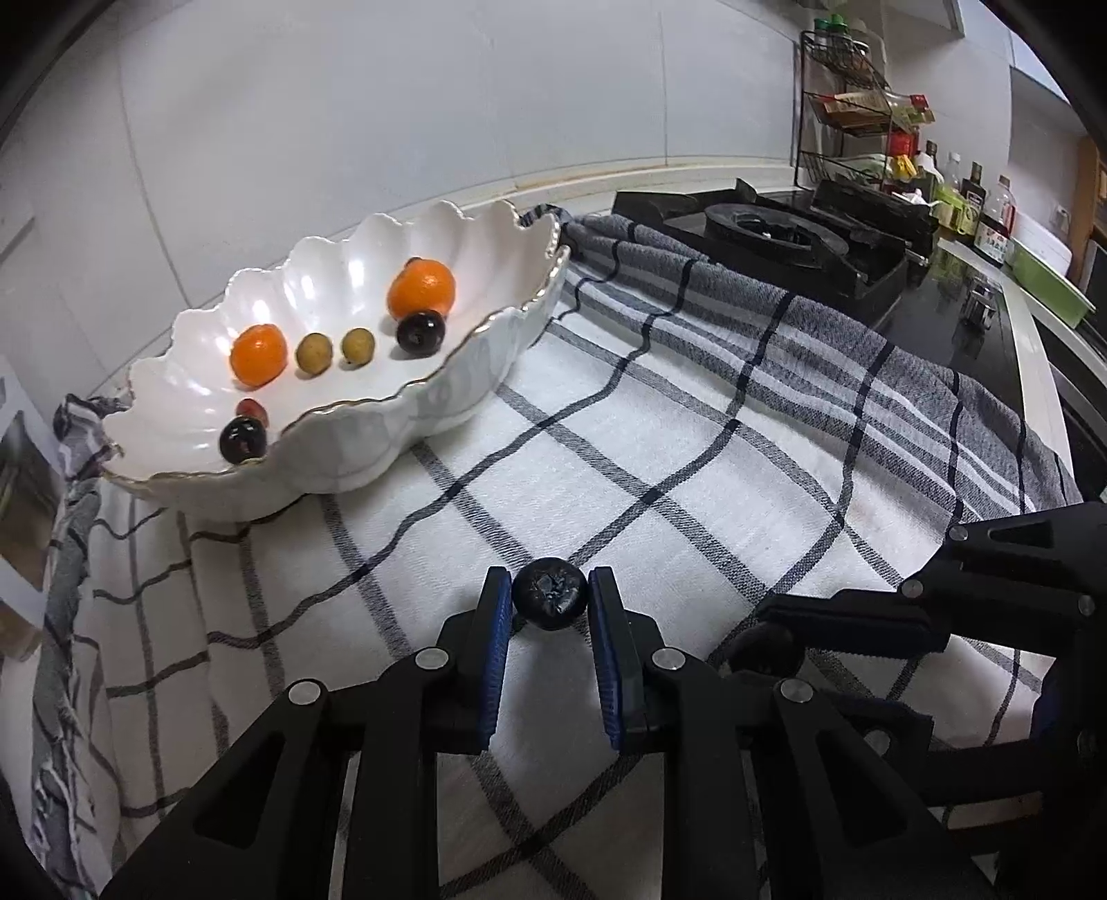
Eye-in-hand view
Prompt: Find the true width of the dark blueberry at pixel (x=547, y=588). Round it.
Response: ~2 centimetres

Prompt: Now determine: the checked cloth at pixel (x=701, y=433) or the white scalloped bowl at pixel (x=340, y=426), which is farther from the camera?
Response: the checked cloth

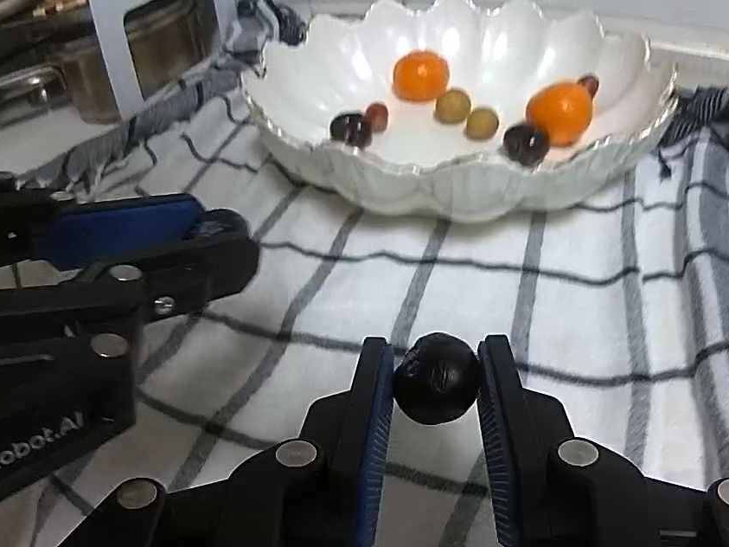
Prompt: Find the true width of the small dark round berry at pixel (x=438, y=376). Round it.
Response: ~2 centimetres

Prompt: Now determine: the small dark round berry at pixel (x=438, y=376) or the white scalloped ceramic bowl at pixel (x=510, y=51), which is farther from the camera?
Response: the white scalloped ceramic bowl

